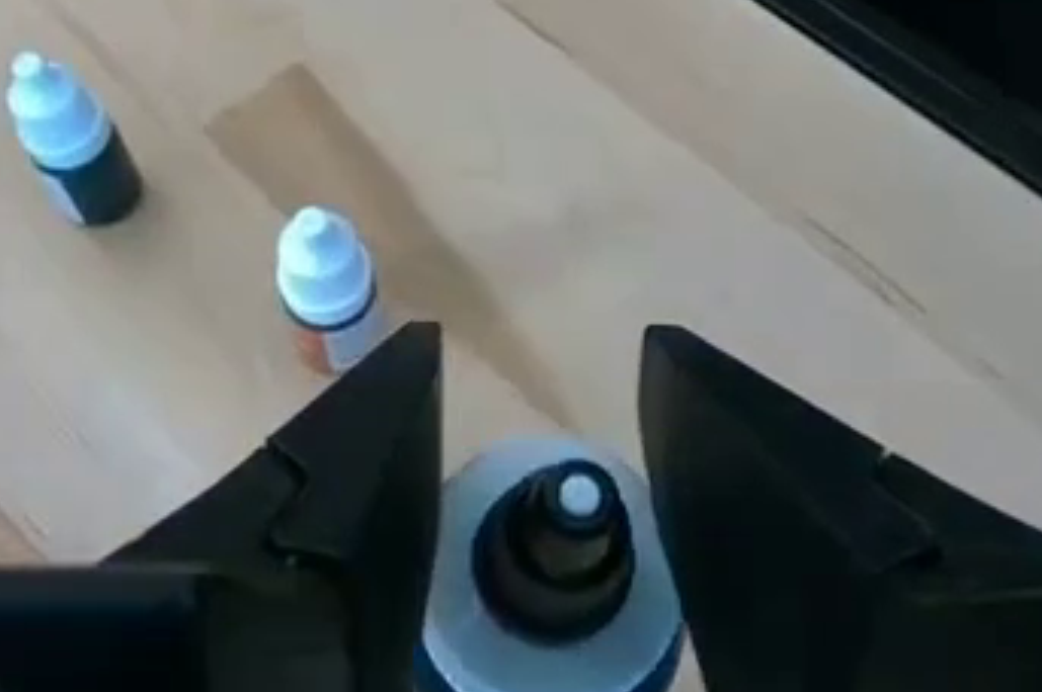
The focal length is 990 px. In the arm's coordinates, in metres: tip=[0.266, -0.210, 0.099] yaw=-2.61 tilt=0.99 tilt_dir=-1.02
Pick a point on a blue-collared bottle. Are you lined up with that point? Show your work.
Blue-collared bottle: at (545, 569)
Where the gripper would land if lowered vertically: (537, 610)
Gap right in the picture ≈ -0.003 m
Gap up in the picture ≈ -0.021 m (measured in the arm's xy plane; from this camera angle, the point appears above the landing spot)
Picture right, in the arm's axes = (cos(yaw), sin(yaw)) = (cos(-2.61), sin(-2.61)) = (-0.862, -0.507)
Picture up, in the arm's axes = (-sin(yaw), cos(yaw)) = (0.507, -0.862)
Move = gap right × picture right + gap up × picture up = -0.003 × (-0.862, -0.507) + (-0.021) × (0.507, -0.862) = (-0.008, 0.020) m
Target = tip + move = (0.266, -0.210) + (-0.008, 0.020) = (0.258, -0.190) m
Length of the move = √((-0.008)² + 0.020²) = 0.022 m
Lined up (within 0.02 m)? 0.022 ≥ 0.02, so no
